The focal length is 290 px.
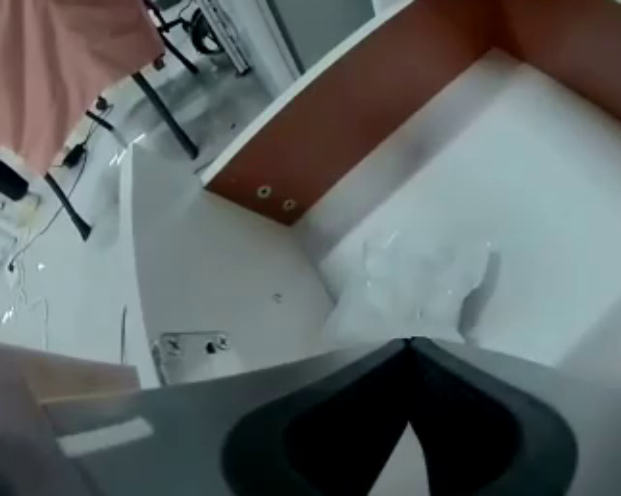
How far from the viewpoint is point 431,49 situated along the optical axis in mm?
193

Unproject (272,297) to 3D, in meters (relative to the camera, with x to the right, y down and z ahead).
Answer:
(-0.026, 0.032, 0.201)

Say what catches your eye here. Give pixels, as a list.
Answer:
- pink garment (41, 0)

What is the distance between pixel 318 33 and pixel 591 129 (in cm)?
50.3

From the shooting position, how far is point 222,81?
104.2 centimetres

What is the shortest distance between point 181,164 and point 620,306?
3.425 ft

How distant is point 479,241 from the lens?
0.644ft

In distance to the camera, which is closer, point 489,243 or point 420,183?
point 489,243

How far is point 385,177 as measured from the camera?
25.5 centimetres

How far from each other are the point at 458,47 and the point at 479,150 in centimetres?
10.3

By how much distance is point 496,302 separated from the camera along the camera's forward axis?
182 millimetres

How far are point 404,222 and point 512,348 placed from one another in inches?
5.24

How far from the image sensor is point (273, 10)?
0.415m

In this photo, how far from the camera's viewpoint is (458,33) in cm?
18.6

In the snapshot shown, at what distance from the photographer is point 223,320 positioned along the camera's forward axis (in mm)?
156

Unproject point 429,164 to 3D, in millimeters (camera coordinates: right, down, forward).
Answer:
(103, -74, 233)

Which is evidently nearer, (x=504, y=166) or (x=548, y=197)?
(x=548, y=197)

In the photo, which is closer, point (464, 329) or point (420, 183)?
point (464, 329)
